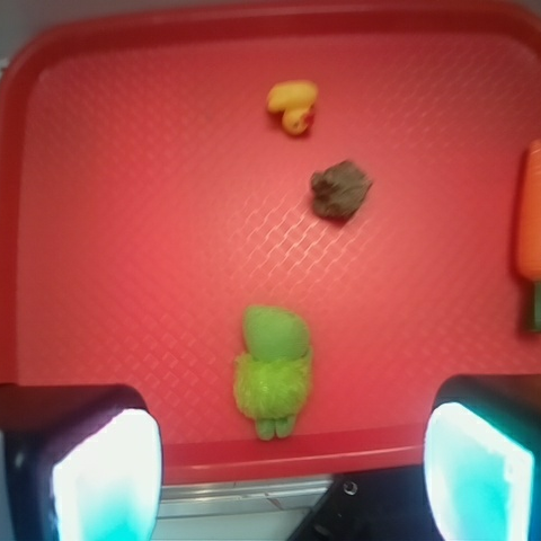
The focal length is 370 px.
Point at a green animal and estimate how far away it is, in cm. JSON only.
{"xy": [272, 382], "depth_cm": 19.2}
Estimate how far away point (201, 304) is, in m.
0.231
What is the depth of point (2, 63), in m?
0.261
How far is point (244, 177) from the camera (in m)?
0.243
